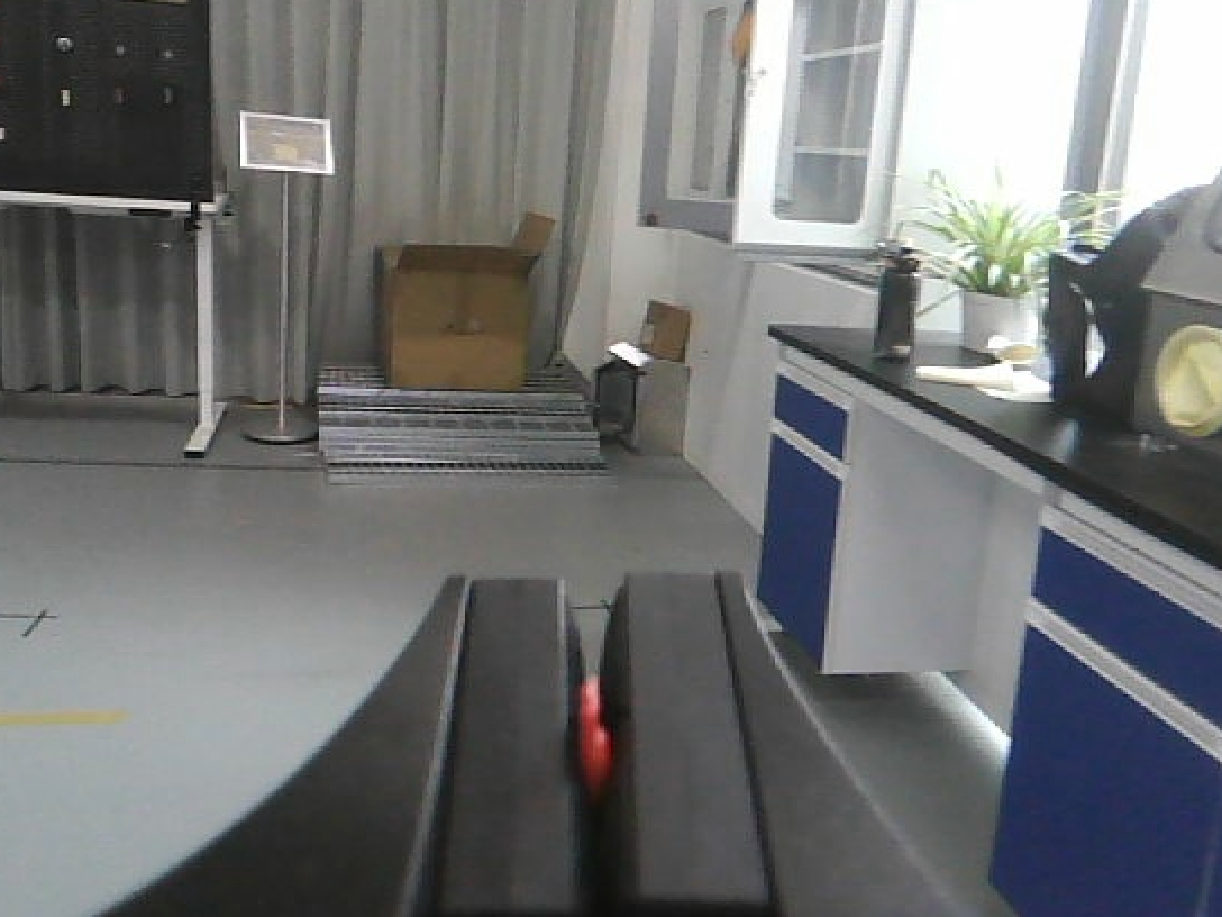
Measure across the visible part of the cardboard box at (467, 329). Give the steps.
Actual span ~ 51.0 cm
Edges: (467, 246), (467, 387)
Apparent span = 387 - 246 = 141 px
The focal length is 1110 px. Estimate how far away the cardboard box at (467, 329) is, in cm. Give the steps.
Distance from the camera = focal length * actual span / apparent span = 1110 * 51.0 / 141 = 401.5 cm
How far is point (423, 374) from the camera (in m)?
3.918
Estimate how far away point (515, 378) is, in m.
4.019
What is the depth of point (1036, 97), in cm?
267.2
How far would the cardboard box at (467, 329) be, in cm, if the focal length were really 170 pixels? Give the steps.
Distance from the camera = focal length * actual span / apparent span = 170 * 51.0 / 141 = 61.5 cm
